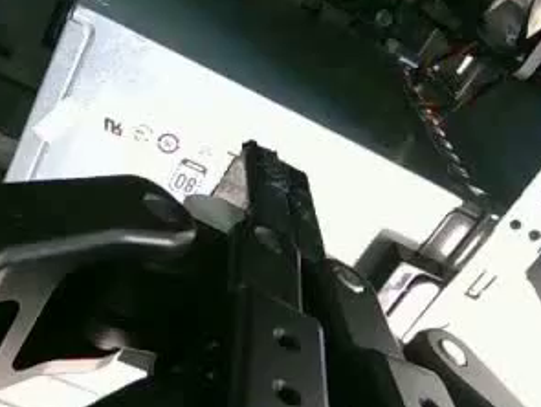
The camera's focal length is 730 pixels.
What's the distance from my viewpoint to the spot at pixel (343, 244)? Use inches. 9.3 inches.
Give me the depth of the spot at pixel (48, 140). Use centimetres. 21.6 centimetres.
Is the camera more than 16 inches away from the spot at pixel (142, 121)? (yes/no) No.
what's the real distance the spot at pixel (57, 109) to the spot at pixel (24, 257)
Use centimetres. 13.1 centimetres.
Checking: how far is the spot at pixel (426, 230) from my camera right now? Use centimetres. 23.4 centimetres.
